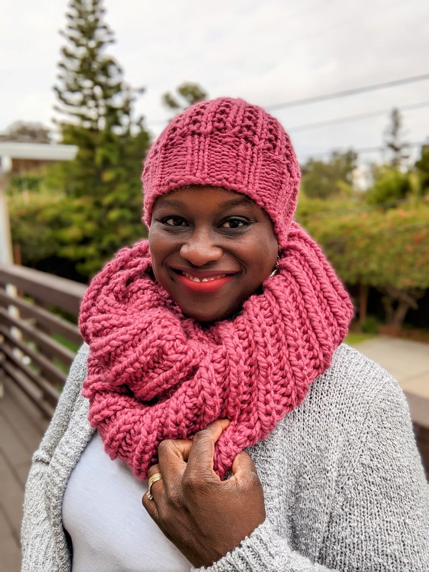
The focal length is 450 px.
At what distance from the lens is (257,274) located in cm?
80

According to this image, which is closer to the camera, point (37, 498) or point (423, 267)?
point (37, 498)

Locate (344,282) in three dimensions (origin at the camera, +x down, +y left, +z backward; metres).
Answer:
(-0.11, -3.63, -12.62)

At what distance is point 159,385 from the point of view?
2.59 feet

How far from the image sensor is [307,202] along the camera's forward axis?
49.9 feet

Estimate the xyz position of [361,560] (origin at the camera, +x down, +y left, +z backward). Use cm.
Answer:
(42, -22, -69)

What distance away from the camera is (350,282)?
40.7 feet

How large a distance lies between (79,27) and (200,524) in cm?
1535

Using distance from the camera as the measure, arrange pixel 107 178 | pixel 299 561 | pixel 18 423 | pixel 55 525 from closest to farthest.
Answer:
pixel 299 561 → pixel 55 525 → pixel 18 423 → pixel 107 178

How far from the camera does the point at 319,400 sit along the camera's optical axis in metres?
0.77

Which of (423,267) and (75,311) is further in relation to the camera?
(423,267)

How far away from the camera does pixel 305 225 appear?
1380 cm

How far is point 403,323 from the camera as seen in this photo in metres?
12.9

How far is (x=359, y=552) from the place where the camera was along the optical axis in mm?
691

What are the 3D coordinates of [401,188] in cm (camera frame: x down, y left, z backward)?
(-315, -603, -1459)

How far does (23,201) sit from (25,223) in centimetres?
100

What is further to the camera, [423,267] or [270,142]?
[423,267]

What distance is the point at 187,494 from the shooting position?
2.20ft

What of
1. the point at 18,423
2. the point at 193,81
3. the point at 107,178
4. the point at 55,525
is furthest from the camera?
the point at 193,81

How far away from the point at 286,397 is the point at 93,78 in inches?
579

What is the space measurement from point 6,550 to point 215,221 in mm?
2128

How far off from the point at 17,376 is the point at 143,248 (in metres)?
3.26

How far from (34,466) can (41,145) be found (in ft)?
21.3
